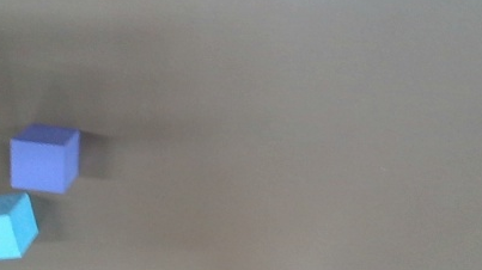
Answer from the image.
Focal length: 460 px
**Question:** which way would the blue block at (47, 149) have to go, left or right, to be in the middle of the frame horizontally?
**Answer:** Right.

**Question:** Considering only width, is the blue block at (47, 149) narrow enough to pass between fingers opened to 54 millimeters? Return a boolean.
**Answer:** False

